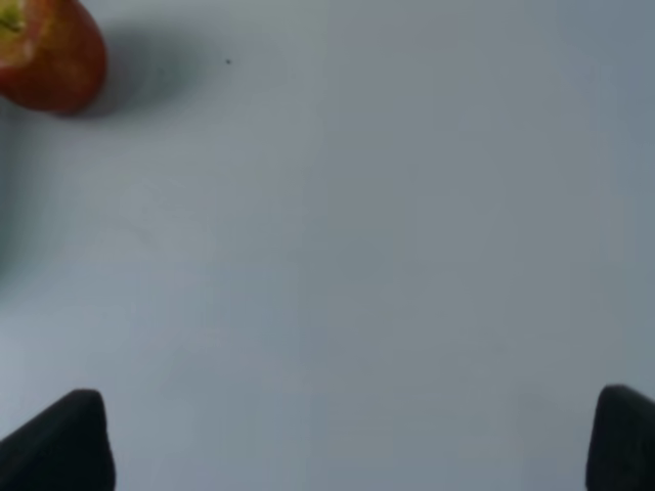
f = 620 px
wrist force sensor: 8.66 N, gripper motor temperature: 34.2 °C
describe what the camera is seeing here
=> the view shows a mostly empty, pale grey-blue surface with a red and yellowish apple partly cut off in the top left corner. two dark gripper fingers poke in at the bottom left and bottom right. there's also soft shadow along the left side and a tiny dark speck near the apple.
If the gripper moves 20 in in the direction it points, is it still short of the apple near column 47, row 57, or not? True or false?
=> False.
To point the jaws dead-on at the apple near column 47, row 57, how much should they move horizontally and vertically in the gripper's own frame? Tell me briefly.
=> Adjust 6.5 in to the left and 1.3 in up.
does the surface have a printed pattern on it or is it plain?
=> it's plain, with no printed pattern.
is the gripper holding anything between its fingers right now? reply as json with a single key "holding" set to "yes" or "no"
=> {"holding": "no"}
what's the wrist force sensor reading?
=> 8.66 N
